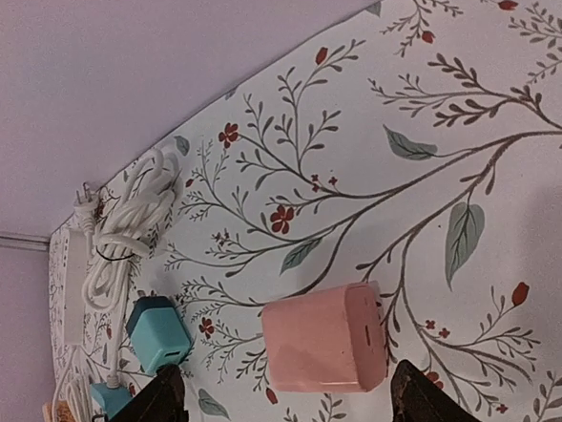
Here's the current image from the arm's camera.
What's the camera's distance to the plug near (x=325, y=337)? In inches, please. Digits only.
4.4
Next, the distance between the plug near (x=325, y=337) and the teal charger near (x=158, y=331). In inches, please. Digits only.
5.2
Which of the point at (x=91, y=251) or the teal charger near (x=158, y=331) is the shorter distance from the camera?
teal charger near (x=158, y=331)
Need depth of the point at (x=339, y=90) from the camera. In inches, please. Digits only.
6.2
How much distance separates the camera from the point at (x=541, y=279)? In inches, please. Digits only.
3.5
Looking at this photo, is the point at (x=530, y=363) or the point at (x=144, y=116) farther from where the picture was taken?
point at (x=144, y=116)
